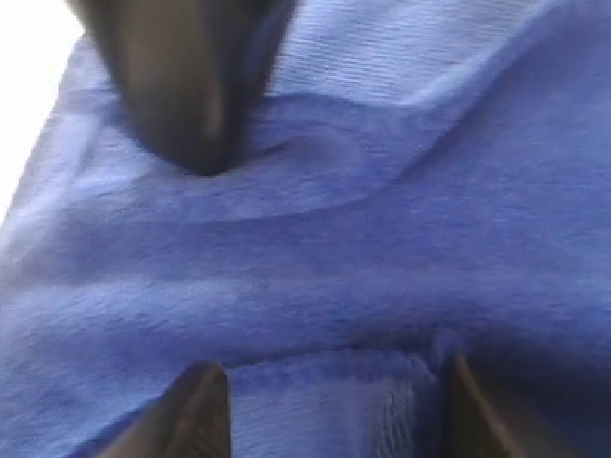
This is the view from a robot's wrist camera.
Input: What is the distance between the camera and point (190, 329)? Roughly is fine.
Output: 15 centimeters.
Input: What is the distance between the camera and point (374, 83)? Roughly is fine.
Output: 16 centimeters.
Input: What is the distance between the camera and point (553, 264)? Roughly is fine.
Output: 13 centimeters.
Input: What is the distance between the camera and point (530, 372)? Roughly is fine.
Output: 12 centimeters.
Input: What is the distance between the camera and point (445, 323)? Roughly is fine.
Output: 13 centimeters.
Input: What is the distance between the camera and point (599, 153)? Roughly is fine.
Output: 14 centimeters.
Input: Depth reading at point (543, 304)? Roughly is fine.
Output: 13 centimeters.
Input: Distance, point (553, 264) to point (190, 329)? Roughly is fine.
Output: 7 centimeters.
